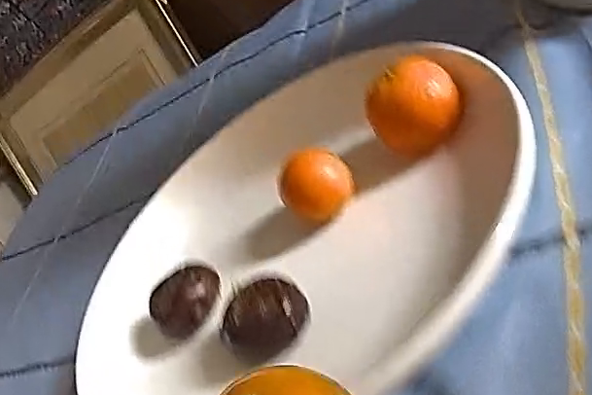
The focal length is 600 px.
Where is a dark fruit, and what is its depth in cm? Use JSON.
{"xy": [182, 303], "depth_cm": 29.5}
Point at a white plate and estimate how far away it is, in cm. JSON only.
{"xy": [392, 276], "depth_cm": 25.1}
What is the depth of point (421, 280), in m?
0.239
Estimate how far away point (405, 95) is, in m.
0.265
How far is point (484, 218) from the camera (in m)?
0.225
